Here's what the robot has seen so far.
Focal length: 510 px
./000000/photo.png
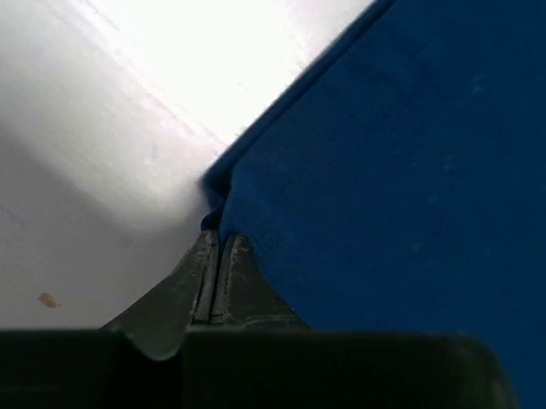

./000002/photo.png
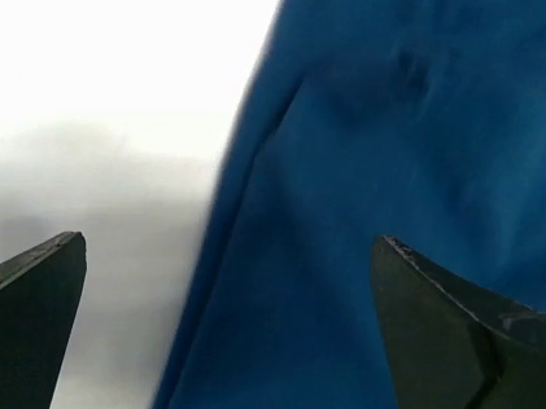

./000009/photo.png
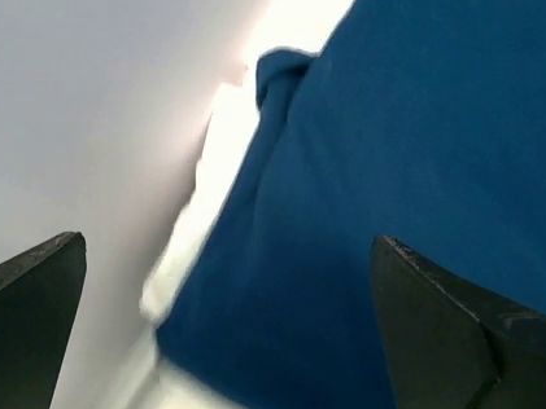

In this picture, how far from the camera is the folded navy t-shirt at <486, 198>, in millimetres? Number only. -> 223
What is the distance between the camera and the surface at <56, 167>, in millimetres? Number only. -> 196
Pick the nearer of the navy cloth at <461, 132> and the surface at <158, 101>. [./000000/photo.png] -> surface at <158, 101>
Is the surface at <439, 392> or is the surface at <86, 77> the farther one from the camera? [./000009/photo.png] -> surface at <86, 77>
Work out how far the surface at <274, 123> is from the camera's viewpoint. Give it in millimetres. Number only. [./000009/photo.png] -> 231
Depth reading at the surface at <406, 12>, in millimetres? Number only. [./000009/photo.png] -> 239
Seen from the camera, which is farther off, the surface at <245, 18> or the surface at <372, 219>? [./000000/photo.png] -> surface at <372, 219>
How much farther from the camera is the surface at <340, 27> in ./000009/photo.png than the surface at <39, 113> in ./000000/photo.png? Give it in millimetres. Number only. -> 97
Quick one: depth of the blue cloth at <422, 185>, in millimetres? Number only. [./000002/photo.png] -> 236
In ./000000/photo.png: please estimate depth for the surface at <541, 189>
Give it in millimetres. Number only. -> 202
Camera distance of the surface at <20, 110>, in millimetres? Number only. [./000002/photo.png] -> 177
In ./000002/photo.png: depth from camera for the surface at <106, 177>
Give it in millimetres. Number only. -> 194
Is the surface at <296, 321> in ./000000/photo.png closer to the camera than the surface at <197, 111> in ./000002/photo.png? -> yes
